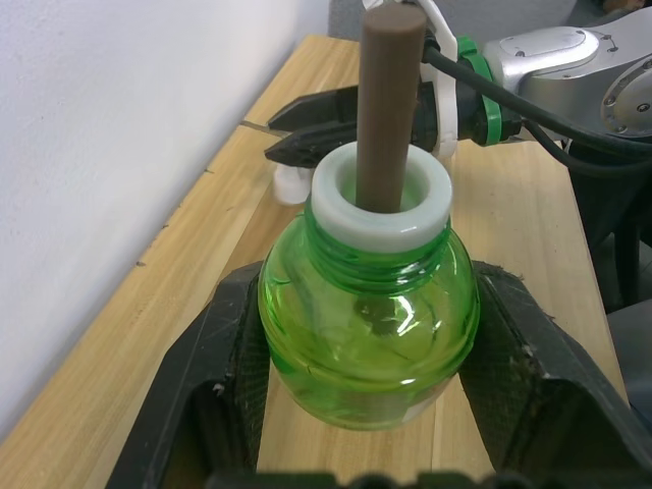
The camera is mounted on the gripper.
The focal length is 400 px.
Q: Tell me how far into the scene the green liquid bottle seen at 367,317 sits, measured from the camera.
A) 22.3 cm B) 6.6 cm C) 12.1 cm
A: B
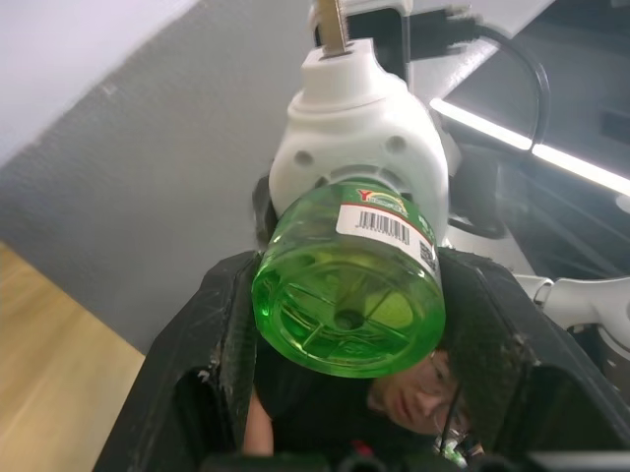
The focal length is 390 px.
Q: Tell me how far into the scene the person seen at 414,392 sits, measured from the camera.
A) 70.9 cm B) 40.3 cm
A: A
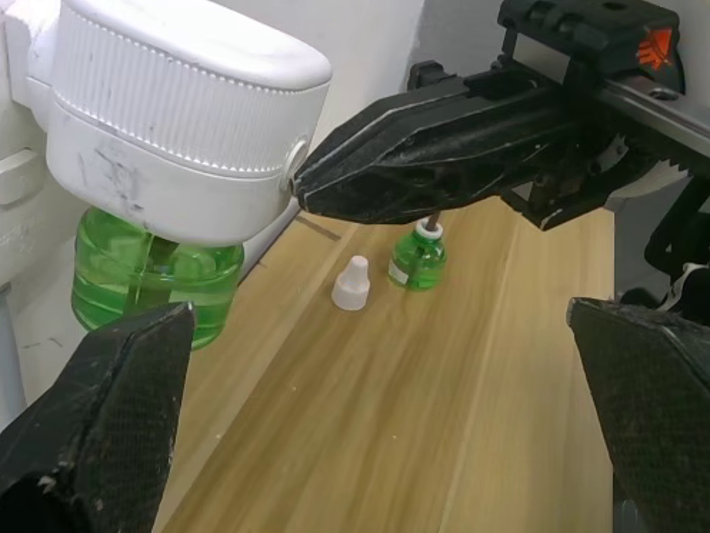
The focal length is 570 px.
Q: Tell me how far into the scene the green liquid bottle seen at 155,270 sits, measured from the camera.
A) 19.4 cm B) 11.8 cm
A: B
